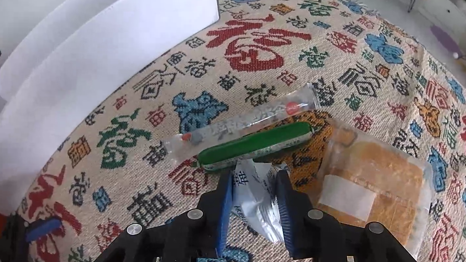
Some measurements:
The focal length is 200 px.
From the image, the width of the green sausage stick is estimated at 2 centimeters.
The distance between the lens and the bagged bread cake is 11 centimeters.
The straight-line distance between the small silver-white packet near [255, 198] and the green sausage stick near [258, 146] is 5 centimeters.
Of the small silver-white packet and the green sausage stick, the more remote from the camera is the green sausage stick.
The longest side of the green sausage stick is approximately 10 centimeters.
